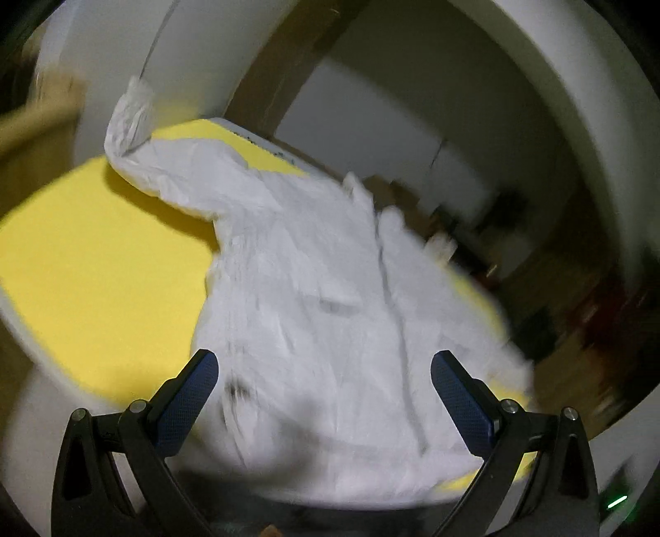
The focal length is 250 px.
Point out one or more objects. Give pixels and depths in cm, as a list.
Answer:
- jacket (313, 313): 33.8 cm

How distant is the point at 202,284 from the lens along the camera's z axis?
28.6 centimetres

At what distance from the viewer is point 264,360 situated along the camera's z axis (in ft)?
0.78

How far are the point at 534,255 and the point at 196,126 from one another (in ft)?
10.29

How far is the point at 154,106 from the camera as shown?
0.38m

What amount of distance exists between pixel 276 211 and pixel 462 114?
1.97 meters

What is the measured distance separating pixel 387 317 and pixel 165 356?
33.5 cm

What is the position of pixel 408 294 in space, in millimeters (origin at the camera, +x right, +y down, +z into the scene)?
(182, 40, 547)

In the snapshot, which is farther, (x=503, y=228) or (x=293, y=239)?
(x=503, y=228)

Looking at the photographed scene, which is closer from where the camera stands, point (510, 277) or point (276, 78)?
point (276, 78)

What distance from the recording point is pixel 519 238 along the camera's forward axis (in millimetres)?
2104

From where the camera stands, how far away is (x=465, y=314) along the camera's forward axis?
671 millimetres

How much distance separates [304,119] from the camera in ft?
5.72

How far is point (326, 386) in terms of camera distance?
25.5cm

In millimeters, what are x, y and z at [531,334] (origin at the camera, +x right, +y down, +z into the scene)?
(736, 208, 676)

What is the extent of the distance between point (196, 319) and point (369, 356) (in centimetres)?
22.9

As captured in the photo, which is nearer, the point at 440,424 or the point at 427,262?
the point at 440,424

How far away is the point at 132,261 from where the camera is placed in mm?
241
